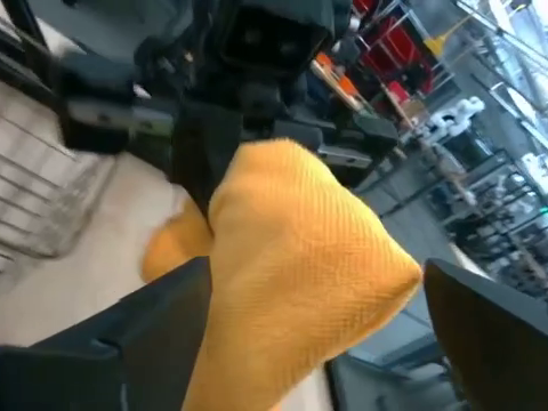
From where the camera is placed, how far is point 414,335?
307.6 cm

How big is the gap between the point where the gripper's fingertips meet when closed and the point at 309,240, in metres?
0.009

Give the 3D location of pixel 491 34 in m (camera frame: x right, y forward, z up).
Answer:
(2.688, 4.487, 2.108)

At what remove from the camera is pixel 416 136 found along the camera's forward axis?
3.570 metres

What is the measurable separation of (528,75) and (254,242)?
5451 mm

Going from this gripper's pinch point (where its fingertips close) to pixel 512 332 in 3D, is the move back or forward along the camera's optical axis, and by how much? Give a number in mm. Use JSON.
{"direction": "back", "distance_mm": 41}

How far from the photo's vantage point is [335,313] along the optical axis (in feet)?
0.335

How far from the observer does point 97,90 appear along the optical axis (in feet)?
0.584

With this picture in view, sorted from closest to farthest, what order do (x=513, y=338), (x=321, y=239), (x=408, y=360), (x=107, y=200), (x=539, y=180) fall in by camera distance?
(x=513, y=338) < (x=321, y=239) < (x=107, y=200) < (x=408, y=360) < (x=539, y=180)

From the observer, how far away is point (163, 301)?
2.94 inches

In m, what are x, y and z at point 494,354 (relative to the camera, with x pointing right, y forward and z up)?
(0.044, 0.072, -0.030)

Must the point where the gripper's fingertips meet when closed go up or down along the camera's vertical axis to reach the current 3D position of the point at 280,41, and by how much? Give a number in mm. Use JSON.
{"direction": "up", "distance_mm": 98}

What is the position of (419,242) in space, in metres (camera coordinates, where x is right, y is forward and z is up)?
(1.670, 4.202, -0.425)

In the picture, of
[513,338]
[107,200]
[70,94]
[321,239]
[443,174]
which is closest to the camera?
[513,338]

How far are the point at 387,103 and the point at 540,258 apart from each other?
254.8cm

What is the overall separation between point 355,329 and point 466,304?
0.103ft

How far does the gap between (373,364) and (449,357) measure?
7.980 ft

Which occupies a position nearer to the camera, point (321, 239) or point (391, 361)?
point (321, 239)

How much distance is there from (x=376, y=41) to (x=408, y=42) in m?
0.378

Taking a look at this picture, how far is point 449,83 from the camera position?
466.3cm

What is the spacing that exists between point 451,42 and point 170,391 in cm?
562.0

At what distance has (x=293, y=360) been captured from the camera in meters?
0.103

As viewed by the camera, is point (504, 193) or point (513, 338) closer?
point (513, 338)

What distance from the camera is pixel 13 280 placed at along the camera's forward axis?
0.340m

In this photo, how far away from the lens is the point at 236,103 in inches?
7.38

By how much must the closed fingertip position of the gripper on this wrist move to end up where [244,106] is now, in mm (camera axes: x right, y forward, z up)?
(-28, 80, 69)

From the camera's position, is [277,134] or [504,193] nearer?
[277,134]
